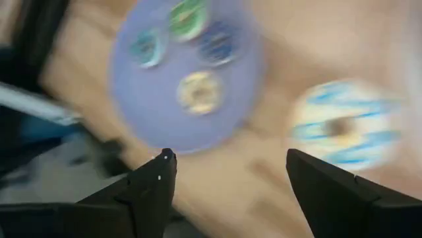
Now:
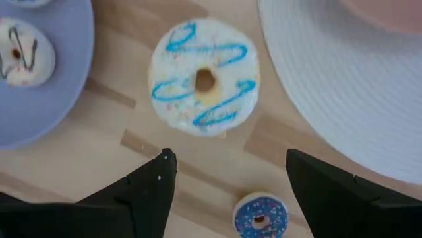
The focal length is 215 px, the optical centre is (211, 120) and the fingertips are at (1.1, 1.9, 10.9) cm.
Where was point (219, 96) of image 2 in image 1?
[353, 142]
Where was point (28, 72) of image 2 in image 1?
[203, 107]
